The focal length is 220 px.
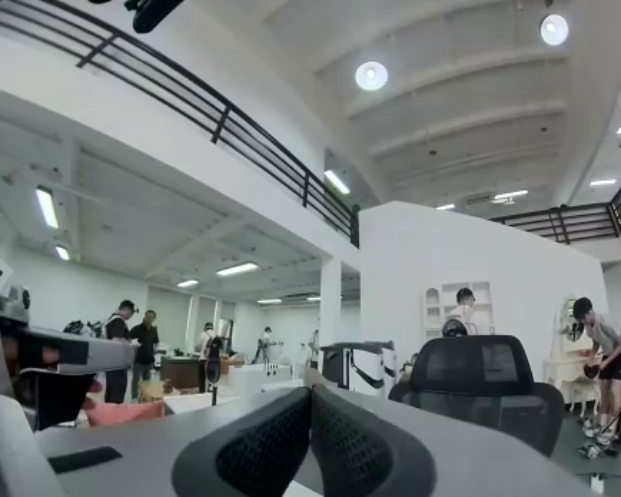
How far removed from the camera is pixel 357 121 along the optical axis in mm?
5965

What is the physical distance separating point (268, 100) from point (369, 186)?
3.924 meters

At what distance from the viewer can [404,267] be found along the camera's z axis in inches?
151.94

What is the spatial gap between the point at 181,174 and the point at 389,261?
12.102ft

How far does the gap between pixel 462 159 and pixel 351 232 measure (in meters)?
5.167

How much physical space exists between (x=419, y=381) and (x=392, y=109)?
683.0 cm

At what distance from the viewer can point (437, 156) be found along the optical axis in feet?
21.456

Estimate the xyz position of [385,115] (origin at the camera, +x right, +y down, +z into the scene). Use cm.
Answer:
(211.7, -386.1, 567.1)

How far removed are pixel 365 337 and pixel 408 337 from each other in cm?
84.3

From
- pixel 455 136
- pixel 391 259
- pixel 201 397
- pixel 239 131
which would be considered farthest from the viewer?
pixel 455 136

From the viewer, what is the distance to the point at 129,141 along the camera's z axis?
1.423 meters

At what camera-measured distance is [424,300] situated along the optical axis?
3216mm

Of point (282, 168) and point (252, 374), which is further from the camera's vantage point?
point (252, 374)

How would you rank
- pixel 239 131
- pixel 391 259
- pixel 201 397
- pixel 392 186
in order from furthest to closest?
pixel 392 186 > pixel 391 259 > pixel 239 131 > pixel 201 397

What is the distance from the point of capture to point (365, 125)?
6065mm

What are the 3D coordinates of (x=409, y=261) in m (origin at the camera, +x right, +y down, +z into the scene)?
(1.856, 0.211, 3.835)

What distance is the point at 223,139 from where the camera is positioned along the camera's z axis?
2523 mm

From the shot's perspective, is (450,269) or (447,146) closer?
(450,269)

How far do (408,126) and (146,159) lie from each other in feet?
22.001

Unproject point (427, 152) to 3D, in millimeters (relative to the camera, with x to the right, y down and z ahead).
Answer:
(3788, -3236, 6474)

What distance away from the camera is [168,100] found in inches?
80.51

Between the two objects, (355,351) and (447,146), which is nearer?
(355,351)

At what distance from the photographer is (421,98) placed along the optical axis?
498.3cm
